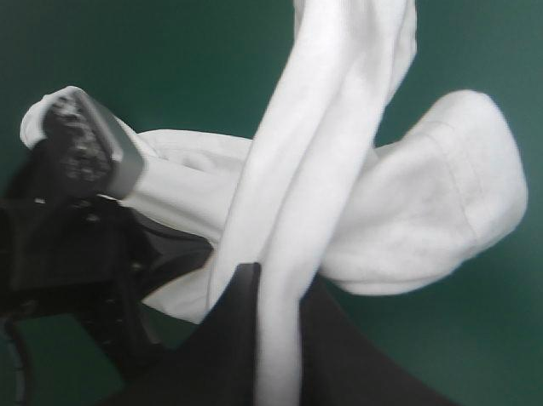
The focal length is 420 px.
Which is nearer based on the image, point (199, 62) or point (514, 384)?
point (514, 384)

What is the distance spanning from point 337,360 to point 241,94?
320 mm

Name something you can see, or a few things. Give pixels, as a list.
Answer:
- T-shirt (409, 213)

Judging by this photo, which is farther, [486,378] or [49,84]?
[49,84]

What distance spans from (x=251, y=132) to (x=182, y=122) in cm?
7.7

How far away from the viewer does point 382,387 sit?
6.6cm

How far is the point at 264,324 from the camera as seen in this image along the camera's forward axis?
10.1cm

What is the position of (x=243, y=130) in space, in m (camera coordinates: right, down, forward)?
(-0.024, -0.063, 0.362)

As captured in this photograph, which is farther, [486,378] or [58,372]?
[58,372]

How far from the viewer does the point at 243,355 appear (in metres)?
0.08

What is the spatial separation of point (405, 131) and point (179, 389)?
0.27 metres

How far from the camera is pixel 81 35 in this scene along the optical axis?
0.48 metres

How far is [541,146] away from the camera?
0.857 feet

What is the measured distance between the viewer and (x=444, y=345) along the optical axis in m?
0.27

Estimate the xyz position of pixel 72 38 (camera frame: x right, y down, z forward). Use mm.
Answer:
(-232, -192, 486)

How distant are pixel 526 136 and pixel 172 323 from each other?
0.30m

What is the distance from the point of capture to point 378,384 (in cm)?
6.7

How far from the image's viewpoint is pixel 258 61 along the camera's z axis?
36.3 centimetres
